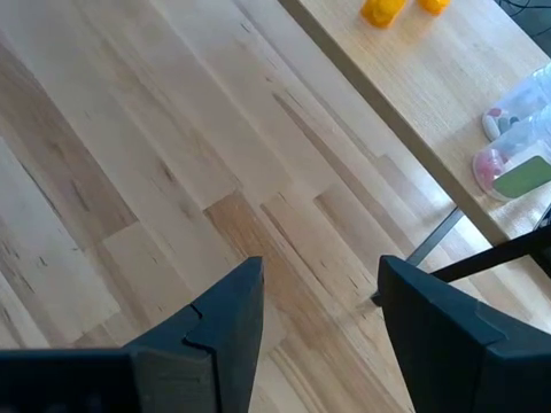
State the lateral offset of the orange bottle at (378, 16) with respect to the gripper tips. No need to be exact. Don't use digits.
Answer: Right by four centimetres
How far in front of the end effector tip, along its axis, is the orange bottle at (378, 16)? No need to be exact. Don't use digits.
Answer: Seventeen centimetres
